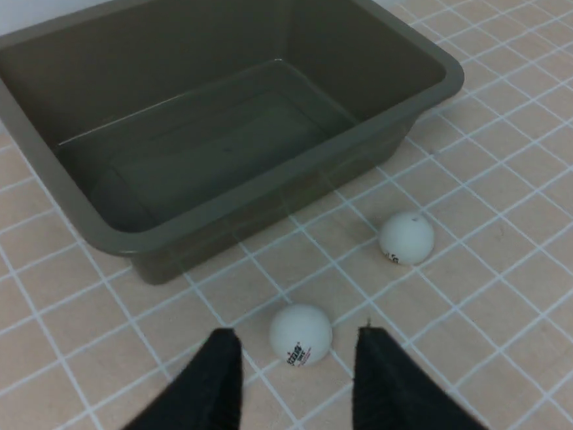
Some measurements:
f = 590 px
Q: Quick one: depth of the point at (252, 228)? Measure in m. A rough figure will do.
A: about 0.42 meters
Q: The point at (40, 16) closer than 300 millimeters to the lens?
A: no
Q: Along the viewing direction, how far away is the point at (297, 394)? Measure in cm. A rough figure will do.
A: about 37 centimeters
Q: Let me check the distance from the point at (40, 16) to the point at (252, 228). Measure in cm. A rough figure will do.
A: about 23 centimeters
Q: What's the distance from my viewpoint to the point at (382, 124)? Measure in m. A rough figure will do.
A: about 0.40 meters
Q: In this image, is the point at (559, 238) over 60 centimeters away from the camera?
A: no
